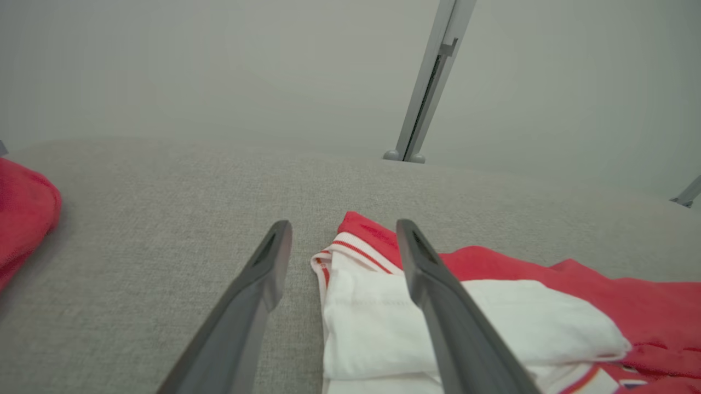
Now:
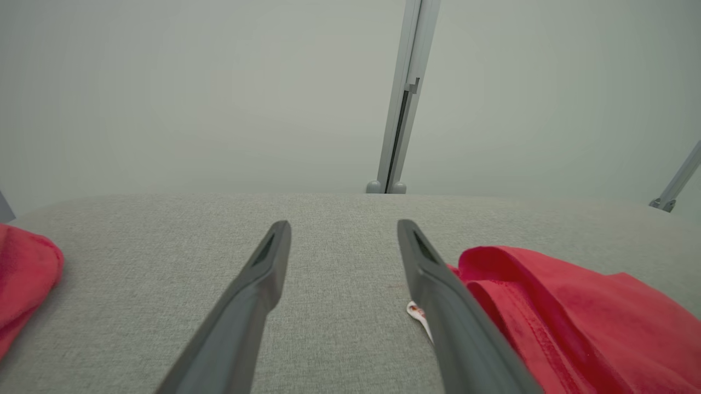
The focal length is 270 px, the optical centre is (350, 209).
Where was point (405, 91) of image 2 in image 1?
[439, 54]
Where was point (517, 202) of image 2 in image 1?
[554, 184]
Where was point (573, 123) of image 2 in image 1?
[610, 109]
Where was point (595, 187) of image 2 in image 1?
[617, 180]
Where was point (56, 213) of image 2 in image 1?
[53, 150]
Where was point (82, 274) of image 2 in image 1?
[84, 220]
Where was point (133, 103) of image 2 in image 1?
[140, 38]
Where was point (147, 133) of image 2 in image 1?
[153, 74]
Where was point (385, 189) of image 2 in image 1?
[403, 158]
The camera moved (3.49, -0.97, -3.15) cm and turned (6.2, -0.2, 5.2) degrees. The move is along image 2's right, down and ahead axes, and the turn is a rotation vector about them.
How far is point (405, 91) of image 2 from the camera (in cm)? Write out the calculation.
Same point in image 1: (439, 54)
Lens distortion: small
Without the rotation = (439, 54) rotated by (-6.2, 0.2, -5.2) degrees = (423, 84)
Parallax in x = 423 - 405 = 18 px
Pixels from centre = 423 - 350 = 73 px
Depth = (focal length × move right - pixels from centre × move ahead) / parallax = (270 × 3.49 - 73 × (-3.15)) / 18 = (942.3 - (-229.95)) / 18 = 1172.25 / 18 = 65.1 cm
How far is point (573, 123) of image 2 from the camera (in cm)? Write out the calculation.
Same point in image 1: (610, 109)
Lens distortion: too large to triangulate
Depth ≈ 71.5 cm
